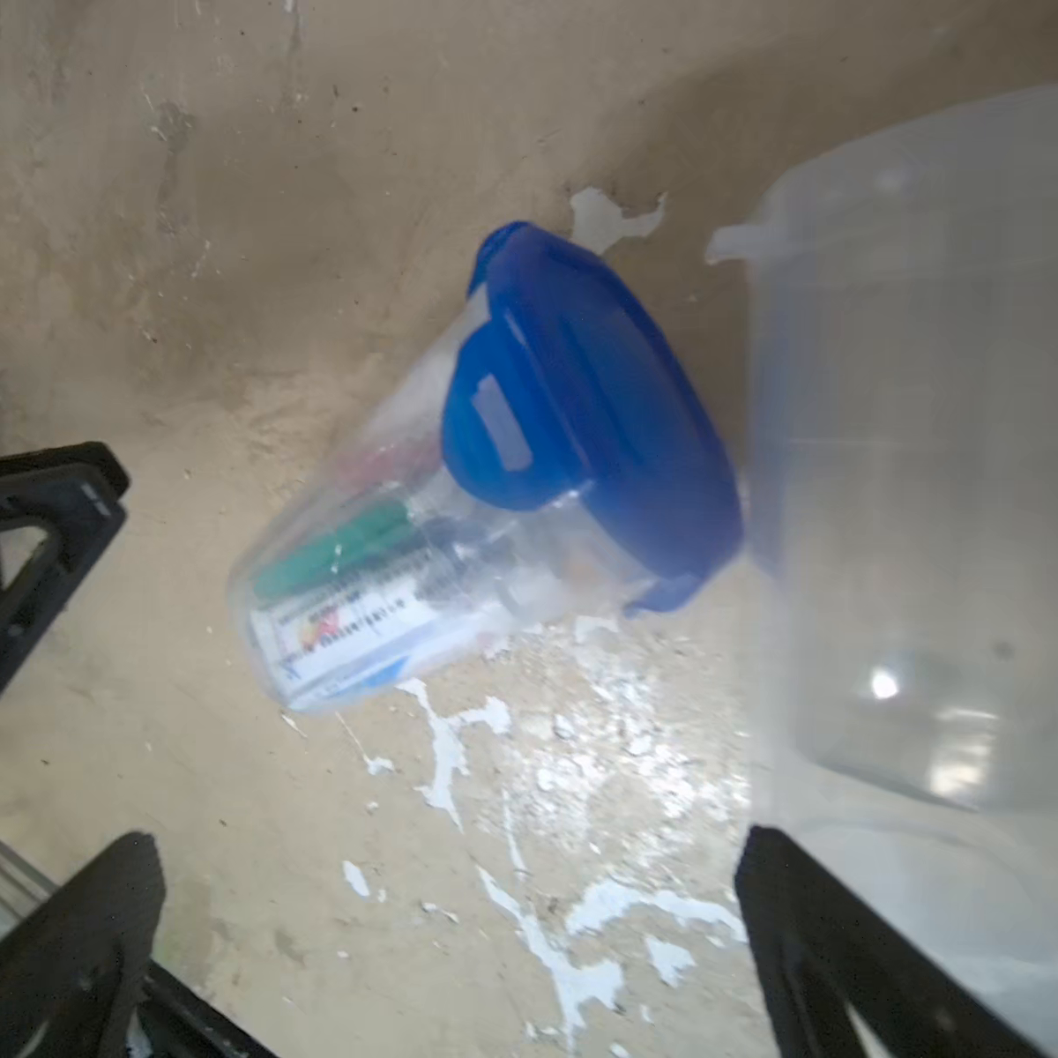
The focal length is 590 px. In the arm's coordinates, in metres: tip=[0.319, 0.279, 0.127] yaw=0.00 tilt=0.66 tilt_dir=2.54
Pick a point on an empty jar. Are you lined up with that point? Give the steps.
Empty jar: at (1023, 459)
Spot straight below the gripper: (644, 660)
Error right in the image ≈ 0.085 m
Error up in the image ≈ 0.061 m
Image right, in the arm's axes = (cos(yaw), sin(yaw)) = (cos(0.00), sin(0.00)) = (1.000, 0.000)
Image up, in the arm's axes = (-sin(yaw), cos(yaw)) = (0.000, 1.000)
Move = error right * image right + error up * image up = 0.085 * (1.000, 0.000) + 0.061 * (0.000, 1.000) = (0.085, 0.061) m
New position = tip + move = (0.319, 0.279) + (0.085, 0.061) = (0.404, 0.340) m
Distance to move = sqrt(0.085^2 + 0.061^2) = 0.105 m
Lined up (within 0.02 m)? 0.105 >= 0.02, so no
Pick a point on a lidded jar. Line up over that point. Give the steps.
Lidded jar: at (383, 566)
Spot straight below the gripper: (644, 660)
Error right in the image ≈ -0.048 m
Error up in the image ≈ 0.035 m
Image right, in the arm's axes = (cos(yaw), sin(yaw)) = (cos(0.00), sin(0.00)) = (1.000, 0.000)
Image up, in the arm's axes = (-sin(yaw), cos(yaw)) = (0.000, 1.000)
Move = error right * image right + error up * image up = -0.048 * (1.000, 0.000) + 0.035 * (0.000, 1.000) = (-0.048, 0.035) m
New position = tip + move = (0.319, 0.279) + (-0.048, 0.035) = (0.271, 0.314) m
Distance to move = sqrt((-0.048)^2 + 0.035^2) = 0.059 m
Lined up before moving (within 0.02 m)? 0.059 >= 0.02, so no
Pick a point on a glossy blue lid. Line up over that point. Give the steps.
Glossy blue lid: at (592, 428)
Spot straight below the gripper: (644, 660)
Error right in the image ≈ 0.007 m, after correcting for the viewing angle (in raw pixels, the point is left of the landing spot)
Error up in the image ≈ 0.066 m
Image right, in the arm's axes = (cos(yaw), sin(yaw)) = (cos(0.00), sin(0.00)) = (1.000, 0.000)
Image up, in the arm's axes = (-sin(yaw), cos(yaw)) = (0.000, 1.000)
Move = error right * image right + error up * image up = 0.007 * (1.000, 0.000) + 0.066 * (0.000, 1.000) = (0.007, 0.066) m
New position = tip + move = (0.319, 0.279) + (0.007, 0.066) = (0.326, 0.345) m
Distance to move = sqrt(0.007^2 + 0.066^2) = 0.066 m
Lined up before moving (within 0.02 m)? 0.066 >= 0.02, so no
